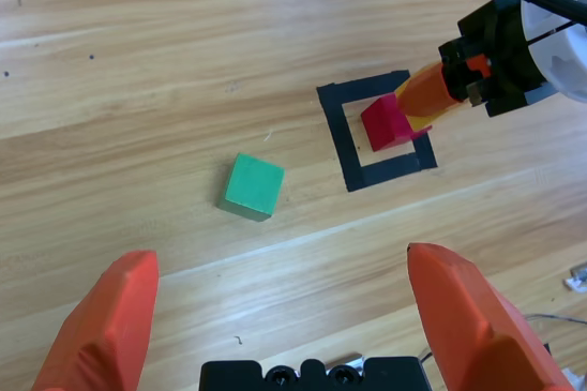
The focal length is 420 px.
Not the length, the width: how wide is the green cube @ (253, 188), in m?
About 0.040 m, judging by the image.

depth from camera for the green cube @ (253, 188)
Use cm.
I'd say 33.0 cm.

